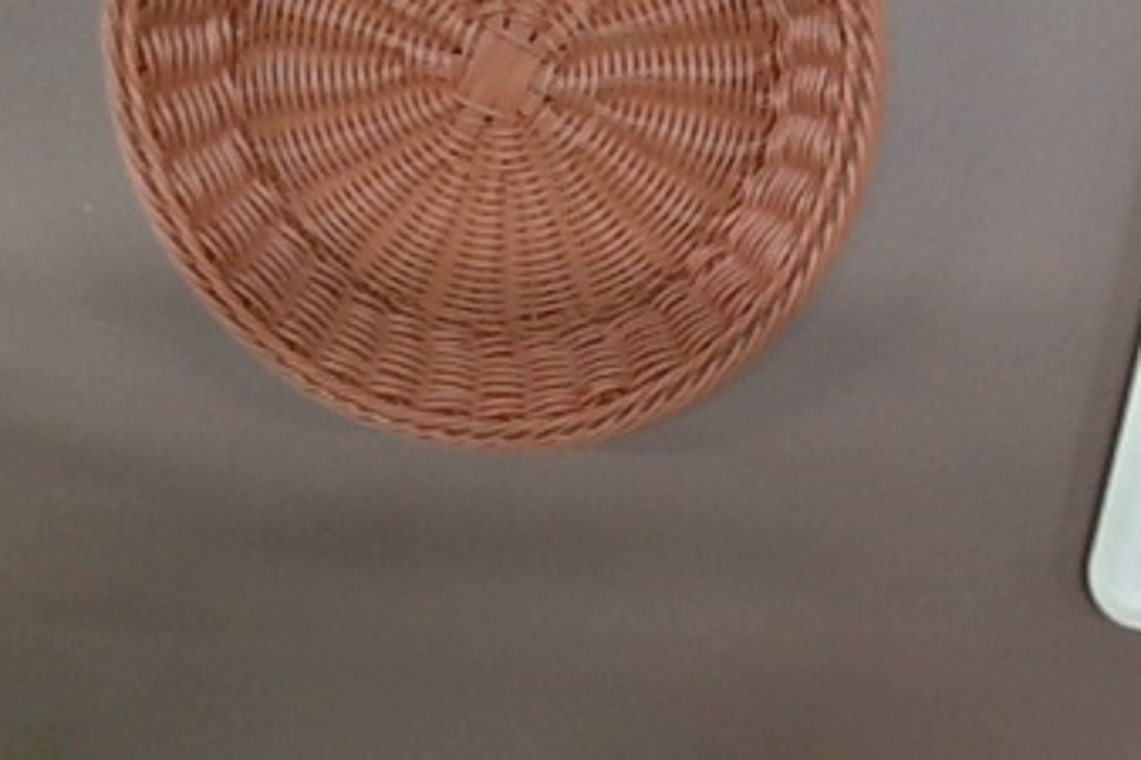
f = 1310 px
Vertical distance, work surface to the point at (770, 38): 1.9 centimetres
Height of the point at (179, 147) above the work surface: 4.2 centimetres
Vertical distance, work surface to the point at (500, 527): 0.0 centimetres
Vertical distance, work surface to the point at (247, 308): 5.2 centimetres
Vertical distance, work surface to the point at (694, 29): 1.5 centimetres
